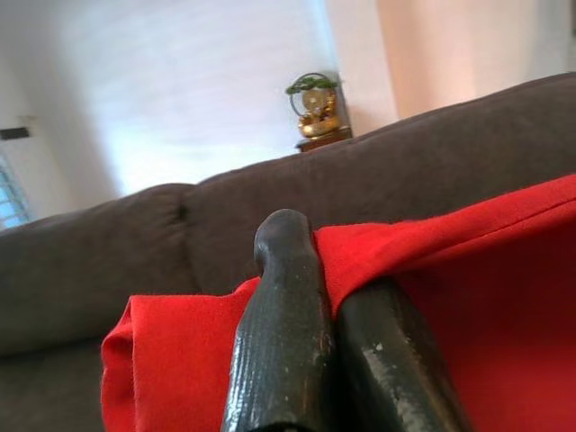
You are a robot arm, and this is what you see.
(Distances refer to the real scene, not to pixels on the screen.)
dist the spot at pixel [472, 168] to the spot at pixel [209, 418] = 47.5 cm
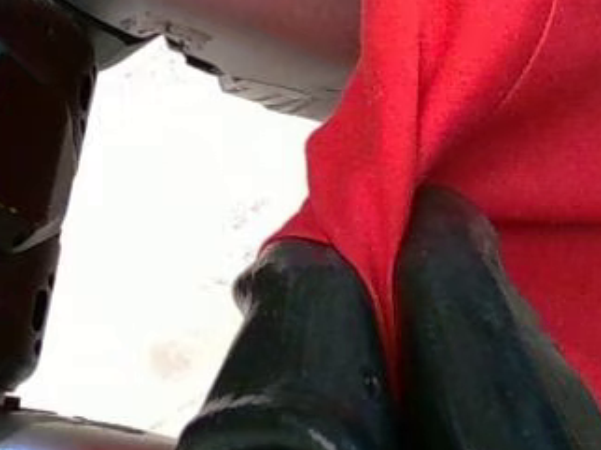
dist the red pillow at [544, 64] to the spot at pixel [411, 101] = 2.7 cm
